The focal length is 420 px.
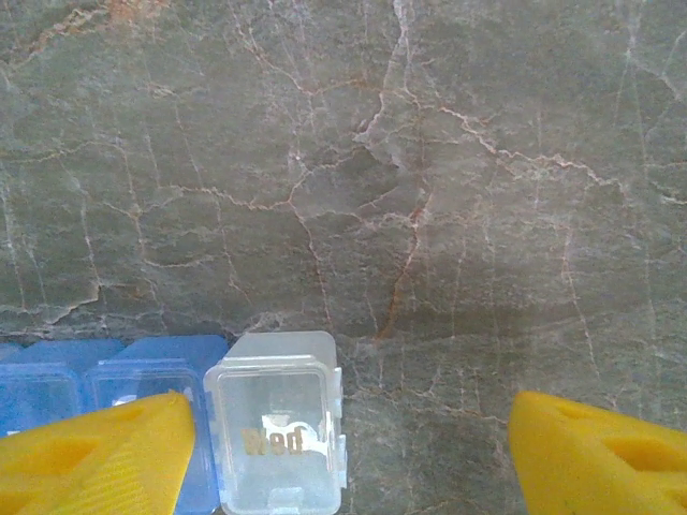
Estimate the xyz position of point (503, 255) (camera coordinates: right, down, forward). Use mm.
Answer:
(40, 0, 107)

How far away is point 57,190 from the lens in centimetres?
10.8

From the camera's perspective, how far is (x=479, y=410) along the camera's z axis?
0.379 ft

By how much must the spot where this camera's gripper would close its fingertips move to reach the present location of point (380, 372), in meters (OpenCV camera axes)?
(0.009, -0.003, 0.021)

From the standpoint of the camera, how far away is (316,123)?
0.102 metres

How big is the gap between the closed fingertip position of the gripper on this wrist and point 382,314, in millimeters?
28

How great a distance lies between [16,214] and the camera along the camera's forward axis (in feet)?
0.361

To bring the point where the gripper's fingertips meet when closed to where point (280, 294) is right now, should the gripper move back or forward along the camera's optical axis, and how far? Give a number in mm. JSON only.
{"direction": "forward", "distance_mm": 18}

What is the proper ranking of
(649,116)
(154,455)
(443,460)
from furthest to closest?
(443,460) → (649,116) → (154,455)

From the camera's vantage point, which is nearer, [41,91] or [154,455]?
[154,455]

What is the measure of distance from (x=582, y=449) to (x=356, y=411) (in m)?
0.063

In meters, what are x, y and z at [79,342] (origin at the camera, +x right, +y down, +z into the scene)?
(-0.073, 0.024, 0.113)

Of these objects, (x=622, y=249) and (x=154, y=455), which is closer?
(x=154, y=455)

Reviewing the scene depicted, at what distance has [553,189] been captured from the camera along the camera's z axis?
103 millimetres

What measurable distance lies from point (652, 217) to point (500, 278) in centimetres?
4.0

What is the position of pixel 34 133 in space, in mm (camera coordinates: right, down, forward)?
(-80, -31, 106)

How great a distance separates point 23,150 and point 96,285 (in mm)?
39

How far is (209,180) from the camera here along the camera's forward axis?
0.106m

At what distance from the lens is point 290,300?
111 mm

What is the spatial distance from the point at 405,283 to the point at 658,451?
0.060 m

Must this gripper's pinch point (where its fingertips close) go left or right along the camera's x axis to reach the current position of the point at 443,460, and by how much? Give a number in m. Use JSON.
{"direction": "right", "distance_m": 0.027}

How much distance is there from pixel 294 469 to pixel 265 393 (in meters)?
0.020

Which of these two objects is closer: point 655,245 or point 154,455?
point 154,455

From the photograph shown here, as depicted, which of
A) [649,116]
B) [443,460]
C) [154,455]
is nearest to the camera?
[154,455]

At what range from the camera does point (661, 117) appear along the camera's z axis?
3.88 inches

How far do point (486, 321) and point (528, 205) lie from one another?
3.2cm

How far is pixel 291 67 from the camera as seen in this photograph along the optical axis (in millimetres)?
100
